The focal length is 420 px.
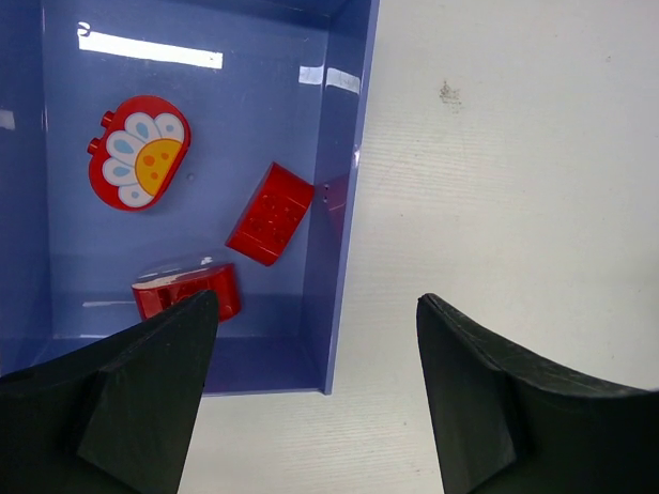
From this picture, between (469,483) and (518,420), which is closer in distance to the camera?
(518,420)

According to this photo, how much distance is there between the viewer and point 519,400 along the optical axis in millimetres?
68

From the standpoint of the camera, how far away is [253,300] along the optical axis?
0.942 feet

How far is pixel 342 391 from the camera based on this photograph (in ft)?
1.073

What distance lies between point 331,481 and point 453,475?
0.279 meters

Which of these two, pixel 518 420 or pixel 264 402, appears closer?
pixel 518 420

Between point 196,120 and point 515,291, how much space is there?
279 mm

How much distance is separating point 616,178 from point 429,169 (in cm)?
17.7

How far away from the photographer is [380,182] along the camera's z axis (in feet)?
0.971

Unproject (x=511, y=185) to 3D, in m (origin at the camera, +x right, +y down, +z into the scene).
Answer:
(0.142, -0.048, 0.325)

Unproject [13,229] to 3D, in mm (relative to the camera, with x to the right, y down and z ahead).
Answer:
(-152, -8, 199)

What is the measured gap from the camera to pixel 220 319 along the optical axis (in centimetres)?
26.2

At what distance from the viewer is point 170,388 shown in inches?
4.16

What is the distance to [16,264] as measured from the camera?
204 mm

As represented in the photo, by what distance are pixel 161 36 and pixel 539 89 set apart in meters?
0.264

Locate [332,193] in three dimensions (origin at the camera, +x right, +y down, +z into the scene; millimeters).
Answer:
(2, -31, 239)

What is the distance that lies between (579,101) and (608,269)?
0.502 feet

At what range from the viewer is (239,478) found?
1.050ft

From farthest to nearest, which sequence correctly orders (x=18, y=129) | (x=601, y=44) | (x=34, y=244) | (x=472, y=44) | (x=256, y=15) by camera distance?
(x=601, y=44) → (x=472, y=44) → (x=256, y=15) → (x=34, y=244) → (x=18, y=129)

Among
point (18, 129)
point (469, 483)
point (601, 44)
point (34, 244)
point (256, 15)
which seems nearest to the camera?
point (469, 483)

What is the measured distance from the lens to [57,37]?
8.80 inches

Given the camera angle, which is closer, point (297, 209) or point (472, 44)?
point (297, 209)
